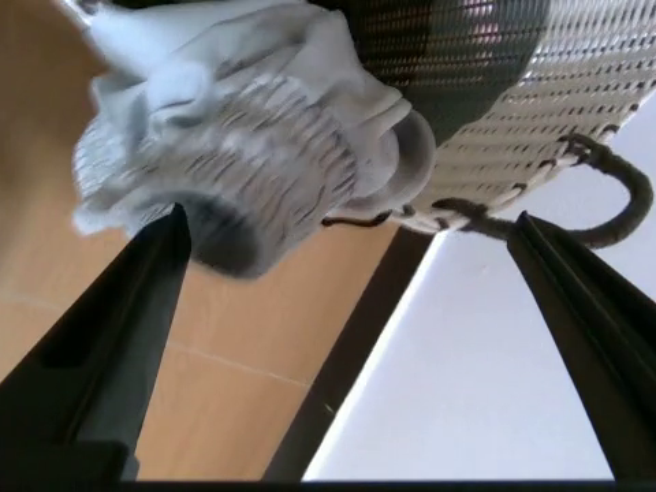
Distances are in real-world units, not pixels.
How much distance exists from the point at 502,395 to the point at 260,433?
0.440m

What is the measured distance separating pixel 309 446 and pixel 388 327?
28.5cm

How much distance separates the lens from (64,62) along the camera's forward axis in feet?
1.610

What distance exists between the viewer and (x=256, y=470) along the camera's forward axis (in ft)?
2.809

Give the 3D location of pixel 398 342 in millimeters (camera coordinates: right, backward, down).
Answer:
(130, -817, 177)

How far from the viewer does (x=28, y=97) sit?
1.582ft

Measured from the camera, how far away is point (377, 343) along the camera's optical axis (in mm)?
852

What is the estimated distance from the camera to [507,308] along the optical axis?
0.688 metres

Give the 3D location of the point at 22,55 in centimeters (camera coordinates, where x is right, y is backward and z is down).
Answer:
(-32.8, -46.9, -20.5)

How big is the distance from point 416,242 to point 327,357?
27.8 cm

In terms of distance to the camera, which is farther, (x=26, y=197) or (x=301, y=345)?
(x=301, y=345)

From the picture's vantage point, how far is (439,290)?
79.2 cm

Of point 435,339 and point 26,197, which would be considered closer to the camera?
point 26,197

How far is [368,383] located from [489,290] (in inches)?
11.32

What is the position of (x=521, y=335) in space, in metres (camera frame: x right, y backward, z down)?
(0.285, -0.657, 0.132)

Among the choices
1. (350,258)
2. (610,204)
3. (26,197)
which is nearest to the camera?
(26,197)

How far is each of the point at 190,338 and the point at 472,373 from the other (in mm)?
438

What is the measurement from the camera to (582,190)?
67.0 cm

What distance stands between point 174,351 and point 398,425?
0.393 meters

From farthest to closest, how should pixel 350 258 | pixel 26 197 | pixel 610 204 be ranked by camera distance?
1. pixel 350 258
2. pixel 610 204
3. pixel 26 197

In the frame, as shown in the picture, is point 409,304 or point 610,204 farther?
point 409,304

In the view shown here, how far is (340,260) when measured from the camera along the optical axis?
0.781 m

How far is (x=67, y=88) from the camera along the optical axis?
50.0 cm
